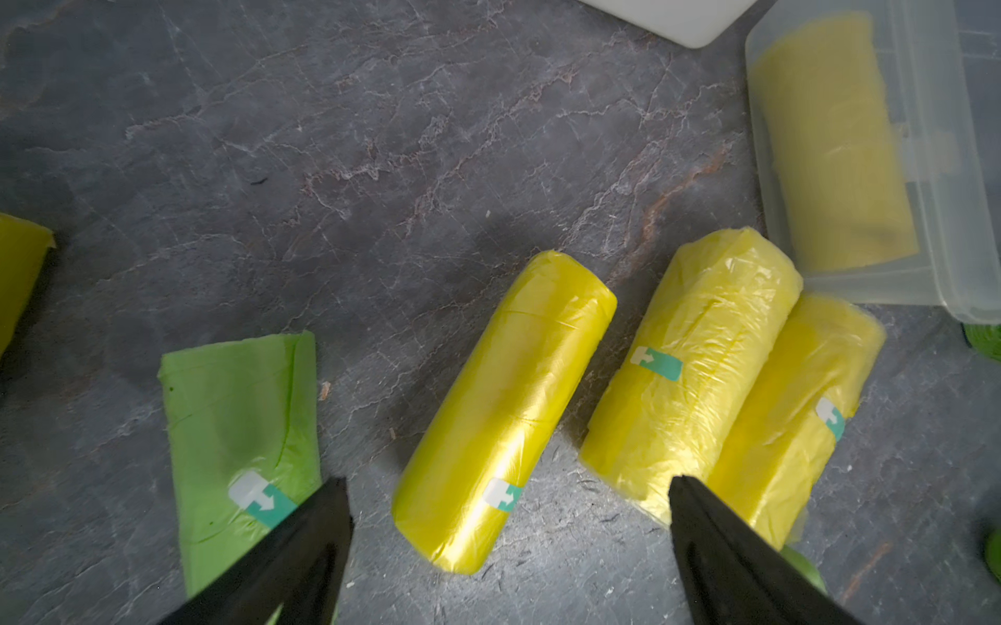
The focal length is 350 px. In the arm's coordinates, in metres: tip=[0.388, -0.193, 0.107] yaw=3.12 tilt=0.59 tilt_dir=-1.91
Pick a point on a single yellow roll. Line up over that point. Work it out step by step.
Single yellow roll: pixel (504, 404)
Going straight down, the gripper lands at: (481, 447)
Offset right in the picture ≈ 0.010 m
Offset up in the picture ≈ 0.015 m
Picture right, in the arm's axes = (cos(yaw), sin(yaw)) = (cos(3.12), sin(3.12)) = (-1.000, 0.022)
Picture up, in the arm's axes = (-sin(yaw), cos(yaw)) = (-0.022, -1.000)
Move = offset right × picture right + offset up × picture up = 0.010 × (-1.000, 0.022) + 0.015 × (-0.022, -1.000) = (-0.010, -0.015) m
New position = tip + move = (0.388, -0.193) + (-0.010, -0.015) = (0.378, -0.208) m
Distance to move = √((-0.010)² + (-0.015)²) = 0.018 m
Already lined up (within 0.02 m)? 0.018 < 0.02, so yes
